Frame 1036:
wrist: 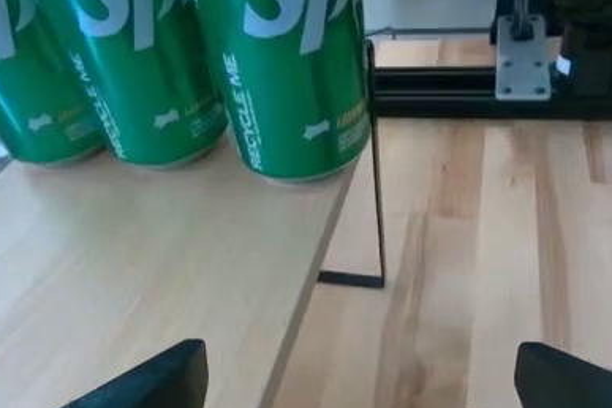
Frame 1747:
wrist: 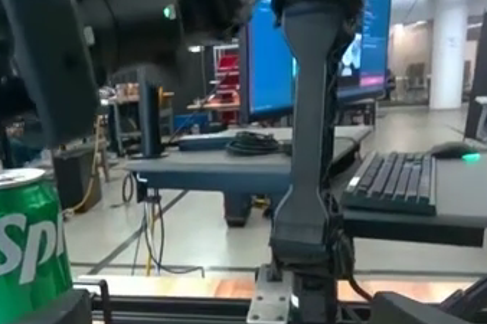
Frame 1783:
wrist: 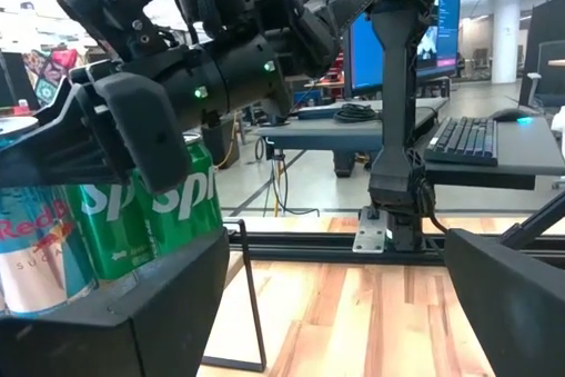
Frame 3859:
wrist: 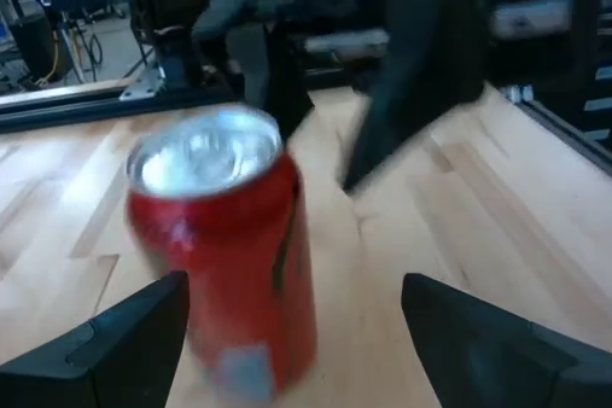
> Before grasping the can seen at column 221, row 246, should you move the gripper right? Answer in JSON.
{"estimate": false}
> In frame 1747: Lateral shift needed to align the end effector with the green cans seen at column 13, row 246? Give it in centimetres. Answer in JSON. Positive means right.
{"right_cm": -11.4}
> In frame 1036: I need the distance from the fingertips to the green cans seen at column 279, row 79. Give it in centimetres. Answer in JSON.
{"estimate_cm": 13.2}
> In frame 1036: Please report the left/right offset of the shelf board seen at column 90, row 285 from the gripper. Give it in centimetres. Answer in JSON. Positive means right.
{"right_cm": -10.4}
